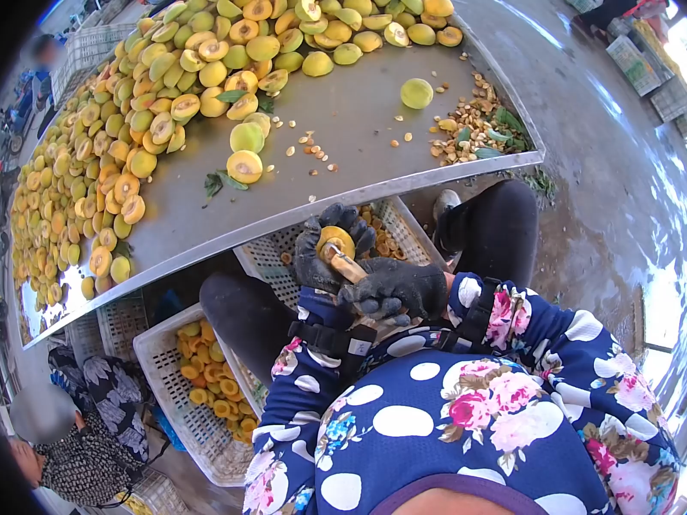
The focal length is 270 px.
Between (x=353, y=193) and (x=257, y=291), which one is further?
(x=257, y=291)

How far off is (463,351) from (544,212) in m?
0.86

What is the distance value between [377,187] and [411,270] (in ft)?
0.45

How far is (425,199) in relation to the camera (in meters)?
0.83

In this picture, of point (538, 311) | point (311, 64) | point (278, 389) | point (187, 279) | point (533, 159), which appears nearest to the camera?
point (538, 311)

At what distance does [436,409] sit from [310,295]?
20.2 centimetres

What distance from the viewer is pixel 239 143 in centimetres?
39.8

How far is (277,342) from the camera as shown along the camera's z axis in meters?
0.39

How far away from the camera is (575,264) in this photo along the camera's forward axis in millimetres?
788

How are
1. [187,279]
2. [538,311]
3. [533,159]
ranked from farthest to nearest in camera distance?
[187,279]
[533,159]
[538,311]

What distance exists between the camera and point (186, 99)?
15.56 inches

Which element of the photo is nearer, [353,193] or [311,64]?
[353,193]

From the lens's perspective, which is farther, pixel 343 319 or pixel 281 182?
pixel 281 182

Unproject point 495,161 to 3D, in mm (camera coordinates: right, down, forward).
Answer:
(237, -155, 350)

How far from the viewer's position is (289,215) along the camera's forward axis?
0.37m

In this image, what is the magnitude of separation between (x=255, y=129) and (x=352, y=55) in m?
0.24

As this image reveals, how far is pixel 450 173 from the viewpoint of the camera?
0.36m

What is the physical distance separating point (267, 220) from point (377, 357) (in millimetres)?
257

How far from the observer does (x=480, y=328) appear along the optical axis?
27.9 centimetres

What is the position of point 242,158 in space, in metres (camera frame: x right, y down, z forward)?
(-0.168, -0.162, 0.392)

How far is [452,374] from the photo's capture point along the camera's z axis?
0.23 m

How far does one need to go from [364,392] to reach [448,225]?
51.8 cm

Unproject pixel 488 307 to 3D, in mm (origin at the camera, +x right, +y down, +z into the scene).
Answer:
(168, 58, 271)
